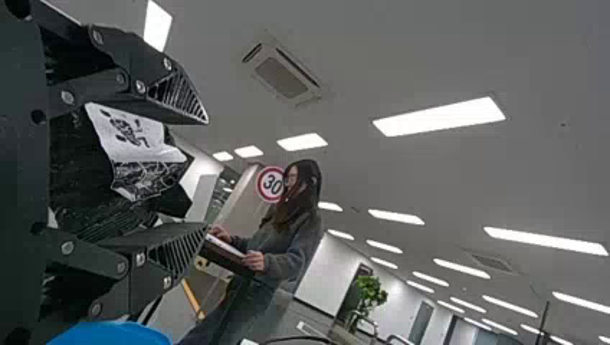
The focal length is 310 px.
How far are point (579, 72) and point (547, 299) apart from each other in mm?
5045

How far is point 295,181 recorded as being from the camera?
1766 mm

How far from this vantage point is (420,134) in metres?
3.115

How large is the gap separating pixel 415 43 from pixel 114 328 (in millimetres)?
2354

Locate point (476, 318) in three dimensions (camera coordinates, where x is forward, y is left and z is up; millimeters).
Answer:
(7148, -3870, -3405)

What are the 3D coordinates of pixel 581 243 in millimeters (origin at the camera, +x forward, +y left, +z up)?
(3298, -2904, -773)

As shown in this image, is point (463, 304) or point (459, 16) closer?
point (459, 16)

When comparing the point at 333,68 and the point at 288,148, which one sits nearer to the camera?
the point at 333,68

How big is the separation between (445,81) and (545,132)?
839mm

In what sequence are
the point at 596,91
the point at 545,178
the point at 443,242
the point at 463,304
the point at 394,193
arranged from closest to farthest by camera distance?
the point at 596,91 < the point at 545,178 < the point at 394,193 < the point at 443,242 < the point at 463,304

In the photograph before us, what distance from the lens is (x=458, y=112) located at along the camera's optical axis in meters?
2.529

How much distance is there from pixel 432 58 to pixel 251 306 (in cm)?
203.3

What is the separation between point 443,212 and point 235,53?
135.32 inches

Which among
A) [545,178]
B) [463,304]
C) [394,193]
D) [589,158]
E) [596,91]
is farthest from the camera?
[463,304]

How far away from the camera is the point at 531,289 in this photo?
5176 millimetres

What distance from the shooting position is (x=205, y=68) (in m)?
4.159

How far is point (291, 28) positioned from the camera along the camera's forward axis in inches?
107.50

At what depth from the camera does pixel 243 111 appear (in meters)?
4.784

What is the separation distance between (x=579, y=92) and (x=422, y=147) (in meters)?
1.477

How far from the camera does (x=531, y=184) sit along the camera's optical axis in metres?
2.924

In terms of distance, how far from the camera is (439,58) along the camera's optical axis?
7.299 ft

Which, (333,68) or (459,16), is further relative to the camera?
(333,68)

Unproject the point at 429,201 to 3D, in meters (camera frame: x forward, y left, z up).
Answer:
(4.333, -1.670, -0.428)
